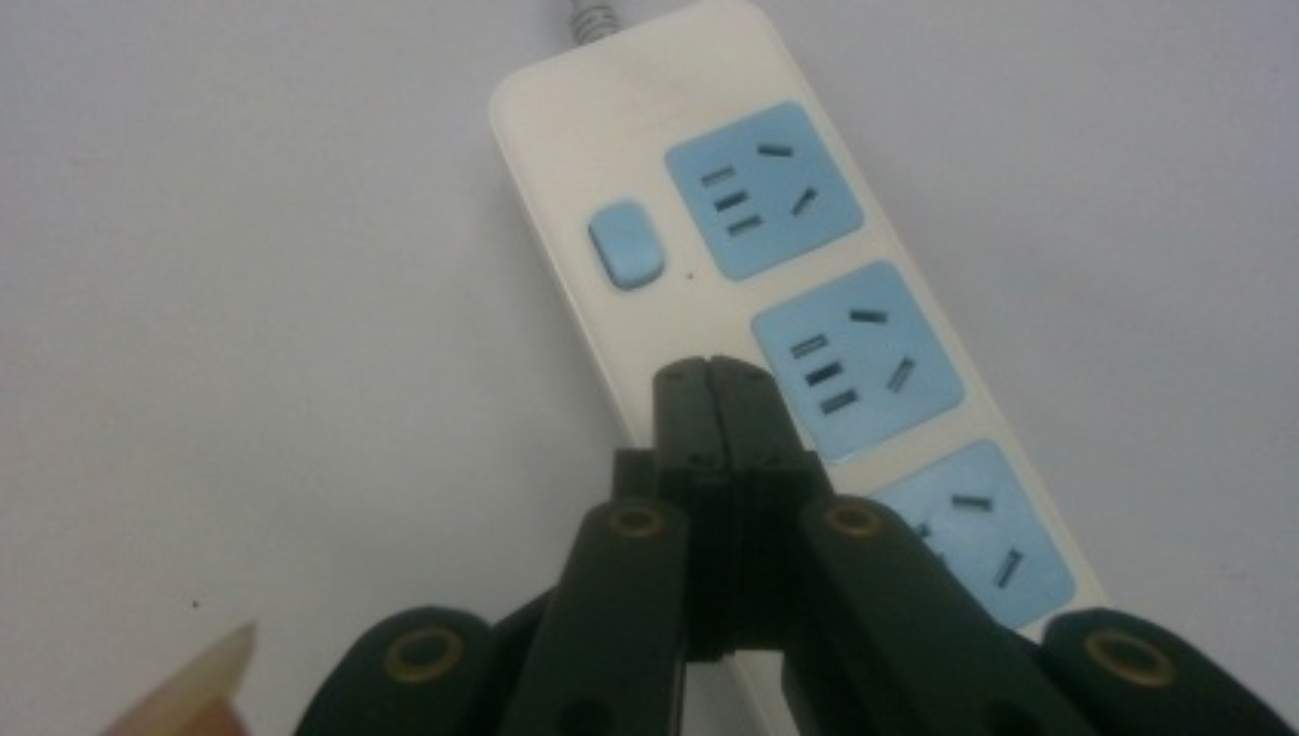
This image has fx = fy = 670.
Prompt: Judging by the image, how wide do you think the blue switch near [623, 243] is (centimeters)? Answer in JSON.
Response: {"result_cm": 1.2}

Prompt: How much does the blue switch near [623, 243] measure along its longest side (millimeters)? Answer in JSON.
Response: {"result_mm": 19}

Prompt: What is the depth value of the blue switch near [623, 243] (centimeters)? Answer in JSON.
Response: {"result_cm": 14.0}

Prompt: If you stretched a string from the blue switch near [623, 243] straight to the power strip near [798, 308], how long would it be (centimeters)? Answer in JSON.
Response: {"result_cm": 3.9}

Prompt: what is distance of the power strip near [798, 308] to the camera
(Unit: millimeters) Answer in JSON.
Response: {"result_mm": 138}

